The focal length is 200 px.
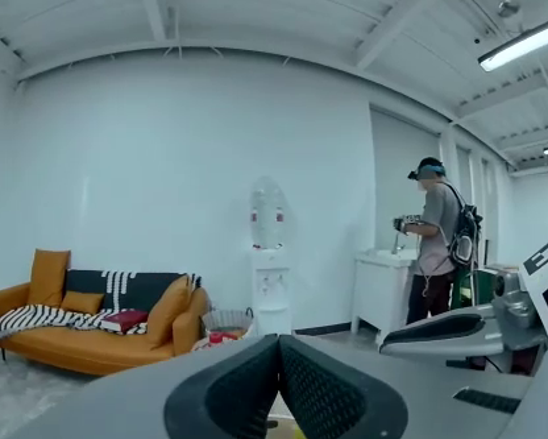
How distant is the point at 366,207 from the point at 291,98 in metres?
1.313

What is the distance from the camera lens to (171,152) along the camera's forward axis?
1.530 meters

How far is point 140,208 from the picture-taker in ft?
4.742

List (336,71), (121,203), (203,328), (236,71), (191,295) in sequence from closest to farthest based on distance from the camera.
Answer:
(203,328)
(191,295)
(121,203)
(236,71)
(336,71)

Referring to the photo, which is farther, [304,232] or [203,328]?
[304,232]

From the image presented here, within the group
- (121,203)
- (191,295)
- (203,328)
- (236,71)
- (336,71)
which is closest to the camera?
(203,328)

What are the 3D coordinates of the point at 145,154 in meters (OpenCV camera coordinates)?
(-1.074, -0.561, 1.479)

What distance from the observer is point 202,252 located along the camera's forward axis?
60.42 inches

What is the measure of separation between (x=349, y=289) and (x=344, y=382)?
1.981 m

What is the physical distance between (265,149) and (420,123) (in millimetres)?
2334

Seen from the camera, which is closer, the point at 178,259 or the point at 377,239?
the point at 178,259

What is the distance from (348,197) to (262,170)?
857 mm

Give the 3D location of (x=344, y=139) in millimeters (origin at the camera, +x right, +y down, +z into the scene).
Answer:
(709, -824, 1901)

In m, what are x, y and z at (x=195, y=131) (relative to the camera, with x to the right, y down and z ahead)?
(-0.667, -0.767, 1.584)

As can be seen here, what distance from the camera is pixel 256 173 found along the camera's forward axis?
5.495 ft

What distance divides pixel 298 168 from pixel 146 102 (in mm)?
1515

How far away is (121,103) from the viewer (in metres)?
1.442

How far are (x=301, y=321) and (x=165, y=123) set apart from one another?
2.144 m

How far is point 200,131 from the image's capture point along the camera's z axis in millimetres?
1594

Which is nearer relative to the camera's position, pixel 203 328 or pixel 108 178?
pixel 203 328

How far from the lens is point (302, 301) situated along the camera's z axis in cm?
168.6

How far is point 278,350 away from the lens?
0.094 metres

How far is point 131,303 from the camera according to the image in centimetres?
125.4
